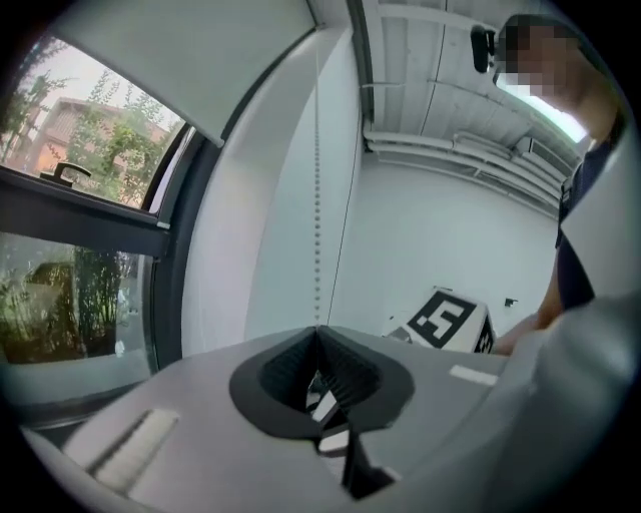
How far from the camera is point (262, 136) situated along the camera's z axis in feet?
0.928

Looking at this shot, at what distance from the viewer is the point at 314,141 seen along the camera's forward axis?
345 millimetres

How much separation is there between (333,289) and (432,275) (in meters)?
1.248

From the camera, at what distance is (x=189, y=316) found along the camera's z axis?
28.9cm

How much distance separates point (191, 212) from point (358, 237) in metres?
1.608

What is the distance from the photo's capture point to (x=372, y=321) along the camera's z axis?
1.516m

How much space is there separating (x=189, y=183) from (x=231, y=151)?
133 mm

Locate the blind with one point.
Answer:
(201, 50)

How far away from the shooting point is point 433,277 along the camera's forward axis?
143.4cm

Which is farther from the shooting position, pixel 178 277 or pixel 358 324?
pixel 358 324

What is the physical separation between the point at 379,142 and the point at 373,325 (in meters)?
2.046

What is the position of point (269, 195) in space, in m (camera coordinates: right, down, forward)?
(-0.081, -0.101, 0.247)

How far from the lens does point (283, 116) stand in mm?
274

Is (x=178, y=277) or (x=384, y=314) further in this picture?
(x=384, y=314)

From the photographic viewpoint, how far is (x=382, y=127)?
1.290 meters

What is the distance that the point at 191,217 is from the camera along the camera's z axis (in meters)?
0.299

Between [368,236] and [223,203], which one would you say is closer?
[223,203]

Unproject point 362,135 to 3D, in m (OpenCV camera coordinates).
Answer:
(0.478, -1.245, 1.317)

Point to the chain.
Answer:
(317, 200)
